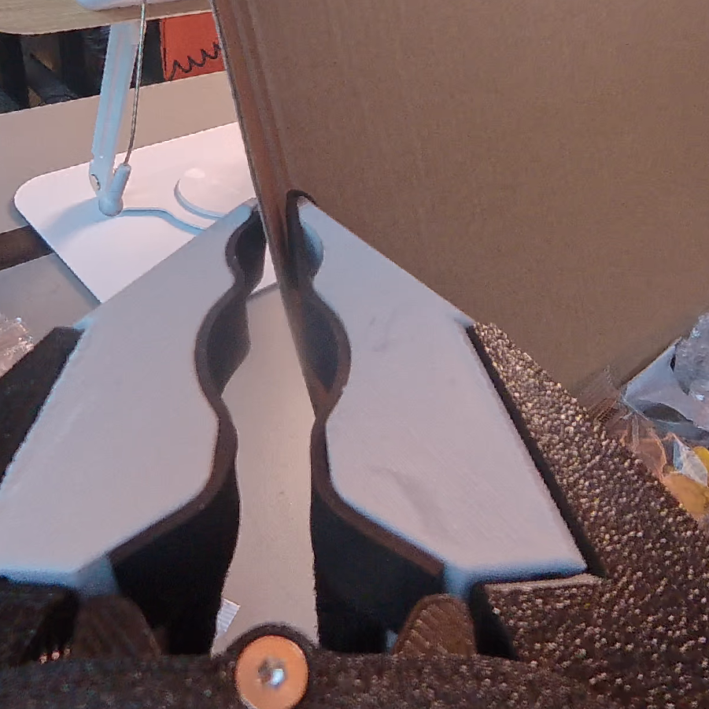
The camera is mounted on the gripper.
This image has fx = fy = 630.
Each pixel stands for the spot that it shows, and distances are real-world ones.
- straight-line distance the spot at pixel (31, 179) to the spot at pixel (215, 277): 34.5 centimetres.
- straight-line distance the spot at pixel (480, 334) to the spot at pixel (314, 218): 4.3 centimetres.
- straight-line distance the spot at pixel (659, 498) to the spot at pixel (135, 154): 42.0 centimetres.
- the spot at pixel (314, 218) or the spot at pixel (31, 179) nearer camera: The spot at pixel (314, 218).
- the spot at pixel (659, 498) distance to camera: 7.8 centimetres.
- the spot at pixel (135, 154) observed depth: 41.7 centimetres.
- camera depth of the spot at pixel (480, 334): 9.8 centimetres.
